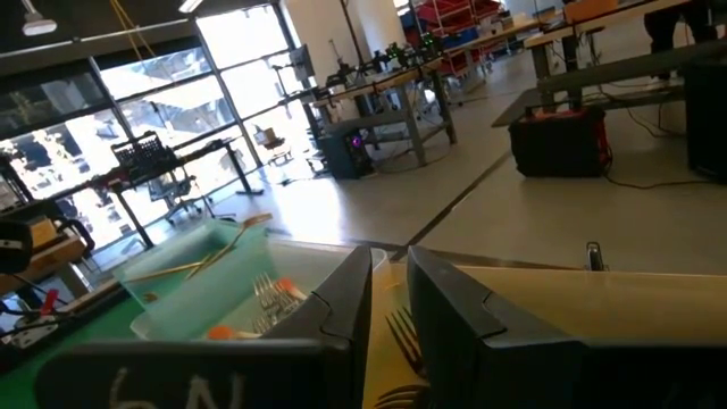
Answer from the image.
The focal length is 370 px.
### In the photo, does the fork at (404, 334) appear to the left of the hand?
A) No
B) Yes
A

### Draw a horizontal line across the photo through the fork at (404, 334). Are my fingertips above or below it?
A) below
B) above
B

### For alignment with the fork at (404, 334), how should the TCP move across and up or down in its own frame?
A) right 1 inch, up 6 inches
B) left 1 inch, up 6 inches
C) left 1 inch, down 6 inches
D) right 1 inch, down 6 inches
D

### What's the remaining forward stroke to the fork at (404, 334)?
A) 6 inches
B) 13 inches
A

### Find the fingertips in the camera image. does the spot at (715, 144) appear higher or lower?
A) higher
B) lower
A

